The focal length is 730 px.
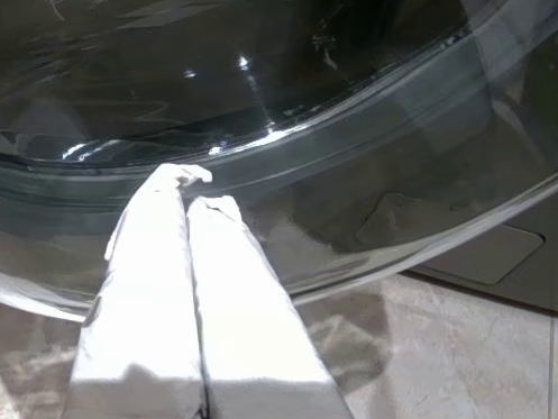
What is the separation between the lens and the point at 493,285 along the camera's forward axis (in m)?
0.853

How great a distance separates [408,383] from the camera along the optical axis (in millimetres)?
816

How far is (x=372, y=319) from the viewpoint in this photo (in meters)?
0.847

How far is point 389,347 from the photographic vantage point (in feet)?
2.734

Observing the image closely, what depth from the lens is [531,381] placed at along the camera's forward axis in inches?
33.55

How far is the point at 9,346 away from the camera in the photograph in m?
0.736
